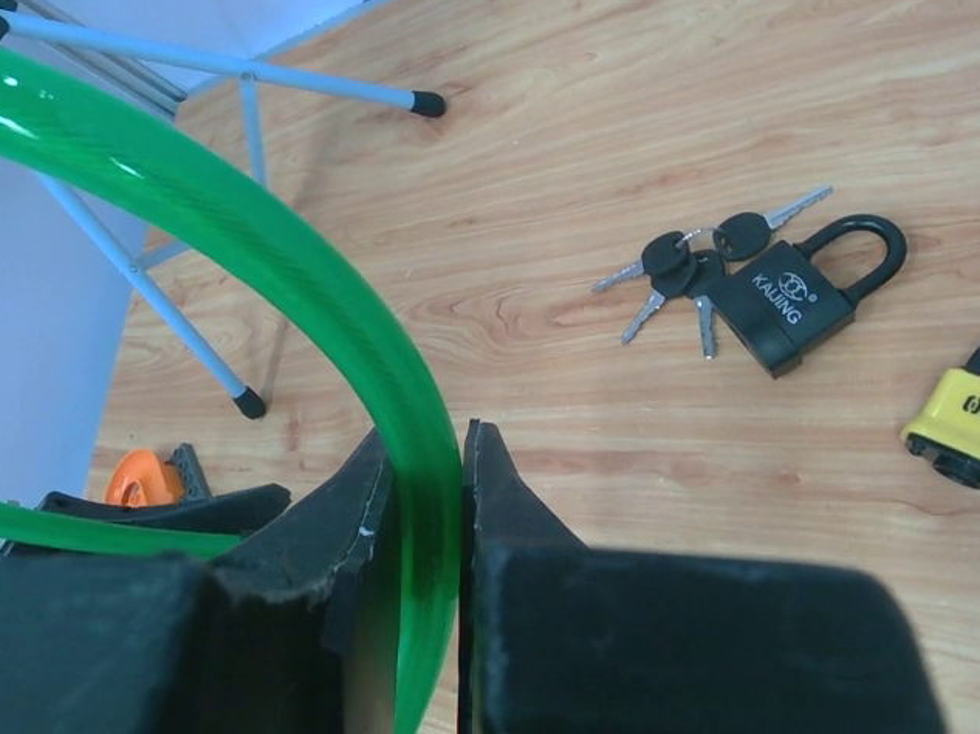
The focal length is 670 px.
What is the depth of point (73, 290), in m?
0.763
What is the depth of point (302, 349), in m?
0.563
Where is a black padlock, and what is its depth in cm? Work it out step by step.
Position in the image: (781, 304)
Edges: (738, 338), (888, 220)
Span in pixels = sqrt((888 - 738)^2 + (338 - 220)^2) = 191 px
Physical span ≈ 9.0 cm
Distance = focal length * physical span / span in pixels = 670 * 9.0 / 191 = 31.6 cm
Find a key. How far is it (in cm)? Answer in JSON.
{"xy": [745, 231], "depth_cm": 36.4}
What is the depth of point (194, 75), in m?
0.809
